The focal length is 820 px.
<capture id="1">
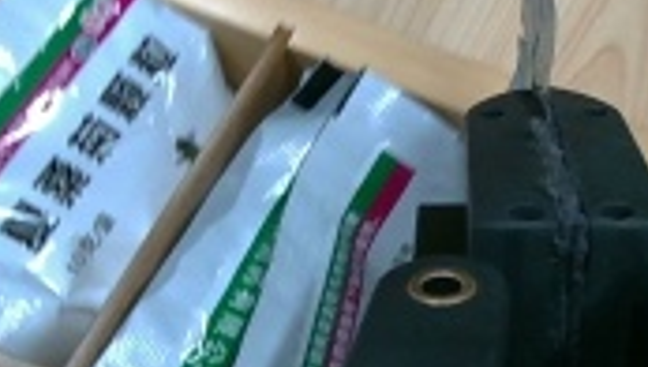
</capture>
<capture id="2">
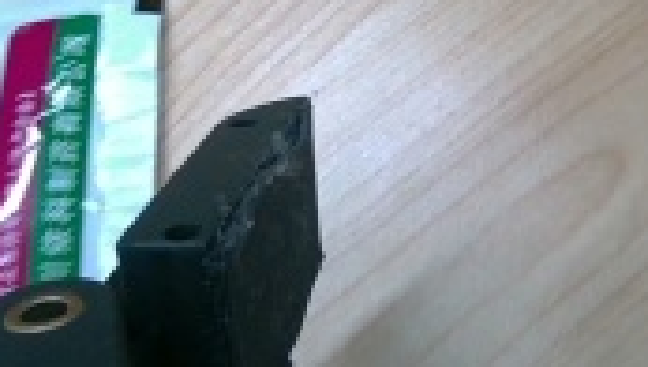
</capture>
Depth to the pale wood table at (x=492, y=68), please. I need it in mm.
About 133mm.
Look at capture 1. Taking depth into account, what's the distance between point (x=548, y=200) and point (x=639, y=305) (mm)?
About 16mm.
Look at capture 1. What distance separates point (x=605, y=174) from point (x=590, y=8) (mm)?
About 175mm.
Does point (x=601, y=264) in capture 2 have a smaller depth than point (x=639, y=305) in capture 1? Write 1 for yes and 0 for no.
0
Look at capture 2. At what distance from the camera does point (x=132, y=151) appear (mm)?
About 132mm.
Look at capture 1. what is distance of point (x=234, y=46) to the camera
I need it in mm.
About 161mm.
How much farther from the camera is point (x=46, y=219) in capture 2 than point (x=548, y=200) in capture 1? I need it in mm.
34mm.
